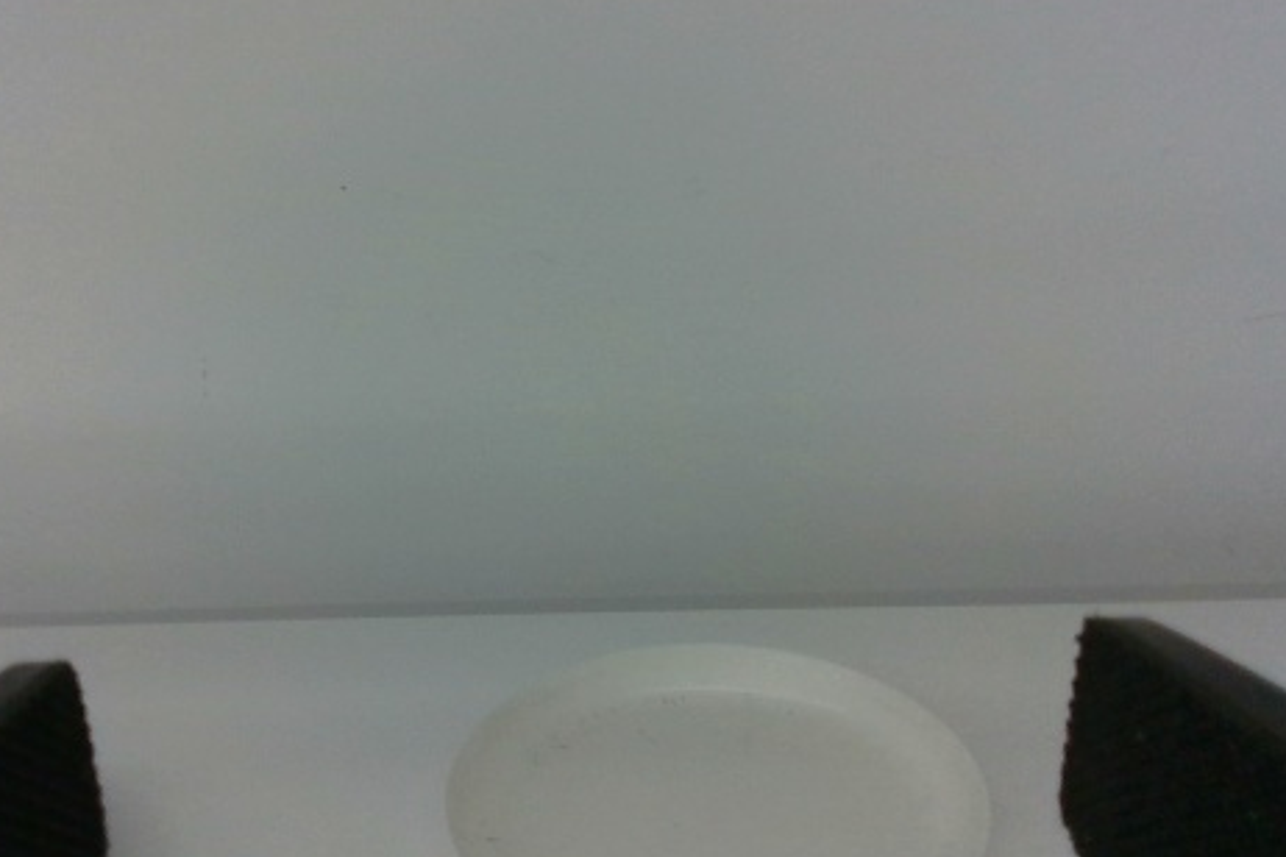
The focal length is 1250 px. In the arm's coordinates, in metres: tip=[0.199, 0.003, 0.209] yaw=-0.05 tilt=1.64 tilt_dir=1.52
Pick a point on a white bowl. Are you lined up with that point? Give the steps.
White bowl: pixel (722, 788)
Going straight down, the gripper lands: below the picture
Gap right in the picture ~ 0.054 m
Gap up in the picture ~ 0.318 m
Picture right, in the arm's axes = (cos(yaw), sin(yaw)) = (cos(-0.05), sin(-0.05)) = (0.999, -0.050)
Picture up, in the arm's axes = (-sin(yaw), cos(yaw)) = (0.050, 0.999)
Move = gap right * picture right + gap up * picture up = 0.054 * (0.999, -0.050) + 0.318 * (0.050, 0.999) = (0.070, 0.315) m
New position = tip + move = (0.199, 0.003) + (0.070, 0.315) = (0.269, 0.318) m
Length of the move = sqrt(0.070**2 + 0.315**2) = 0.323 m
Lined up (within 0.02 m)? 0.323 >= 0.02, so no
